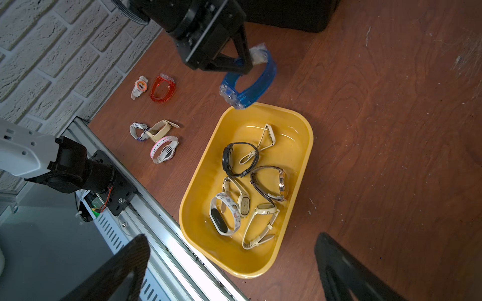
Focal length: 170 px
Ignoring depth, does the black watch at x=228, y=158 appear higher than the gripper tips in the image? yes
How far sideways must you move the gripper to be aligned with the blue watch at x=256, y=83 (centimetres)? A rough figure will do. 3 centimeters to the right
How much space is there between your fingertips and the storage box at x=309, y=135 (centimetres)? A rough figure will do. 22 centimeters
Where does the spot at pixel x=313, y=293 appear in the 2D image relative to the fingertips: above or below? below
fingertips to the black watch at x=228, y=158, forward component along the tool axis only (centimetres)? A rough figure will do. 20 centimeters
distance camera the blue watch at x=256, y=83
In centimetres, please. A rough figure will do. 22 centimeters
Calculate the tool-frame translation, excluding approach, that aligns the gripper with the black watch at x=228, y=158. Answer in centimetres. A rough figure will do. 1 centimeter to the left, then 7 centimeters down
